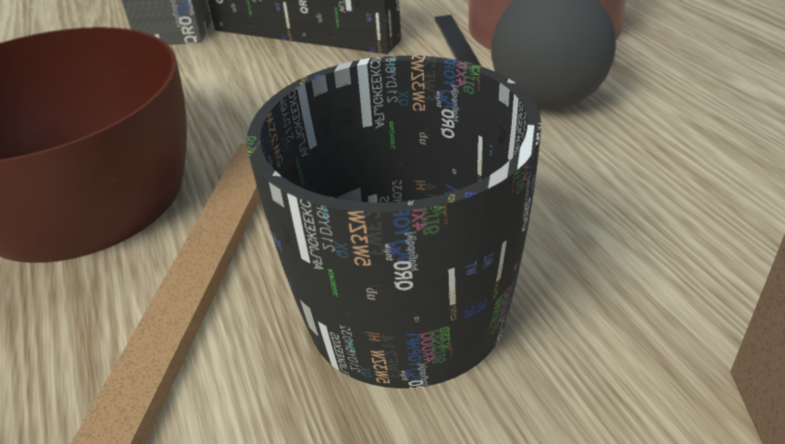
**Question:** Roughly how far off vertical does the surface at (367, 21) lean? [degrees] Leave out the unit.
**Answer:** 0

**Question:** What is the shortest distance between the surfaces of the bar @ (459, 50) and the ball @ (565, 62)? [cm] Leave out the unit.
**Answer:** 3.0

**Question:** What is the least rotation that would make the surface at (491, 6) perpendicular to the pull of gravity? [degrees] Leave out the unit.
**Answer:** 90

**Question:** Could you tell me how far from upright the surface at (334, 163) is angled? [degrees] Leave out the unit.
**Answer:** 5

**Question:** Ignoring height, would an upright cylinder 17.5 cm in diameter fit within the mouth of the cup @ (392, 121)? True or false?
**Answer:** False

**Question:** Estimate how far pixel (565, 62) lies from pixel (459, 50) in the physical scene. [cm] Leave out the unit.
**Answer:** 11.6

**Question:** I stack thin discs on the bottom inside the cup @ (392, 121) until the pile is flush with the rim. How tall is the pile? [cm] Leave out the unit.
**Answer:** 8.4

